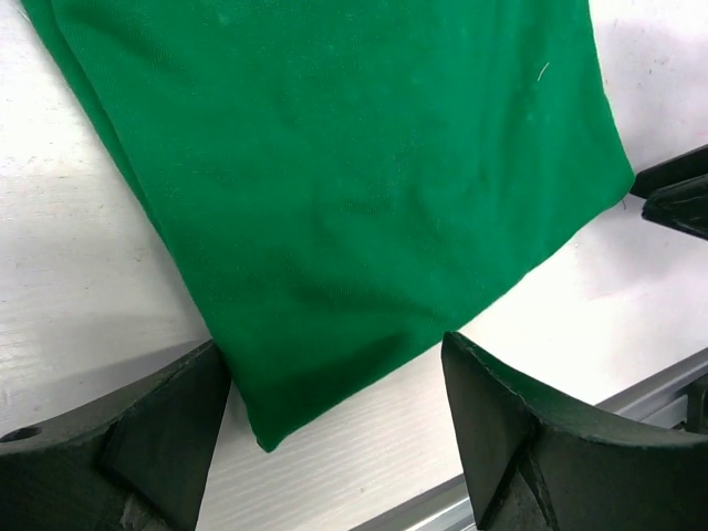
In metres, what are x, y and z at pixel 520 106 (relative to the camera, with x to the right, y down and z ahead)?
(0.074, -0.076, 0.200)

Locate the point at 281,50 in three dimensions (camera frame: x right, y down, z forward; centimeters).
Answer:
(-2.6, -7.2, 14.1)

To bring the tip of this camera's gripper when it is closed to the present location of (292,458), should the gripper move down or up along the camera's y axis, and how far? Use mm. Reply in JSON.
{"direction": "down", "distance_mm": 50}

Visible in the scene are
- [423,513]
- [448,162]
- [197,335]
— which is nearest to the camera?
[197,335]

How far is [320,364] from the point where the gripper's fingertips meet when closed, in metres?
0.018

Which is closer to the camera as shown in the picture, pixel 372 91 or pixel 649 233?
pixel 372 91

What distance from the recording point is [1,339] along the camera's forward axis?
0.386 ft

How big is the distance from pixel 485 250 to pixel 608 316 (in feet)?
0.421

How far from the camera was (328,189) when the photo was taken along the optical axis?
0.512 feet

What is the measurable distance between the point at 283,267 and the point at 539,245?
0.137 metres

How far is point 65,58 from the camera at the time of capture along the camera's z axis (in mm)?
115

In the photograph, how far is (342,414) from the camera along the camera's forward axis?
0.179 m

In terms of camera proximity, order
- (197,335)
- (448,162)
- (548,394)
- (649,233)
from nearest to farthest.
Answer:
(548,394)
(197,335)
(448,162)
(649,233)

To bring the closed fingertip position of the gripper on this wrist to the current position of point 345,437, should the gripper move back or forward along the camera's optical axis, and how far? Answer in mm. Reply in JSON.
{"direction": "forward", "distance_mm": 33}

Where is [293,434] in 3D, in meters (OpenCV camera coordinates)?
(-0.026, 0.065, 0.168)

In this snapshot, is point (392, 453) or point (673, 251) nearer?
point (392, 453)

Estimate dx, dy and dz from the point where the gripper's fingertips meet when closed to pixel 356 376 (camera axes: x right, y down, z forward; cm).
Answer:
(0.6, 1.8, 2.2)

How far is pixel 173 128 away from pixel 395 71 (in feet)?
0.277

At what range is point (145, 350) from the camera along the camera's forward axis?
137mm

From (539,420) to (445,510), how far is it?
16.9 cm

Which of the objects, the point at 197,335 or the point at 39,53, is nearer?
the point at 39,53

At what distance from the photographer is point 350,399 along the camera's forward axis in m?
0.179

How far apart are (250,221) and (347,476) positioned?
117 millimetres

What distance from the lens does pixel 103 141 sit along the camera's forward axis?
12.2 cm

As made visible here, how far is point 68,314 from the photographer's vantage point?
125 mm

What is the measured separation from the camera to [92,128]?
12.1cm

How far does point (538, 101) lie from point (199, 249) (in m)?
0.168
